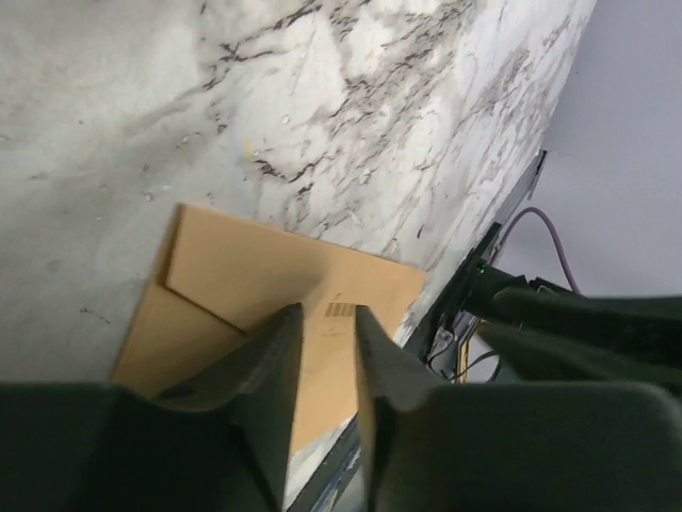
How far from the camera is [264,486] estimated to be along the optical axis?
0.089 metres

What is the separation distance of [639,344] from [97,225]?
0.741 ft

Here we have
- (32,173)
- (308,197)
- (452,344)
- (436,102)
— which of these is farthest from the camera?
(452,344)

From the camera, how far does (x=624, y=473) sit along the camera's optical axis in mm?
29

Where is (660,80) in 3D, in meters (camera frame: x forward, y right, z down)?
(0.532, 0.406, -0.232)

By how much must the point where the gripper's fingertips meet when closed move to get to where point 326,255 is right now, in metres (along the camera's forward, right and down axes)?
(0.006, 0.000, -0.021)

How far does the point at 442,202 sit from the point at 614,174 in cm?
50.4

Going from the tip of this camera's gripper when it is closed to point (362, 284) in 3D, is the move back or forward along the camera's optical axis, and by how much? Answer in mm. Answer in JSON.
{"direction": "forward", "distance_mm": 52}

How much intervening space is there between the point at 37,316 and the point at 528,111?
43.8 cm

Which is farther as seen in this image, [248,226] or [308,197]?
[308,197]

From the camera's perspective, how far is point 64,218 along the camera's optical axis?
68 millimetres

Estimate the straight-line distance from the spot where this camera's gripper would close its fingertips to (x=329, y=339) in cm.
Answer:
4.9

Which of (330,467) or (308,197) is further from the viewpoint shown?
(330,467)

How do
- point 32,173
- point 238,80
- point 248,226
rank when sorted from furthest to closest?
point 248,226, point 238,80, point 32,173

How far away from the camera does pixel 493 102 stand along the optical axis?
0.279 m

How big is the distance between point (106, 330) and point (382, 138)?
0.373 feet

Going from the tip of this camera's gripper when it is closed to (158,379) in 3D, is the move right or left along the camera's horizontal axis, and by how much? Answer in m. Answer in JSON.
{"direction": "left", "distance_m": 0.040}

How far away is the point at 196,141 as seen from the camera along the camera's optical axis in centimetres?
8.5

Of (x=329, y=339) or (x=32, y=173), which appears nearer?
(x=32, y=173)

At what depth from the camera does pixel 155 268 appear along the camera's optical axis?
0.089m

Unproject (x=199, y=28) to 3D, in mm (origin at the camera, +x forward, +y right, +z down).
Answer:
(75, -26, -42)

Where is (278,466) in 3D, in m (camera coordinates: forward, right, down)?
(0.107, -0.017, 0.053)

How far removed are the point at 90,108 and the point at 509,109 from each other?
0.332 metres

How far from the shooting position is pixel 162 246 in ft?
0.291

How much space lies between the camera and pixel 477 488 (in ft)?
0.095

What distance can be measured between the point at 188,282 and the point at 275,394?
0.034m

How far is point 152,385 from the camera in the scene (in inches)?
4.08
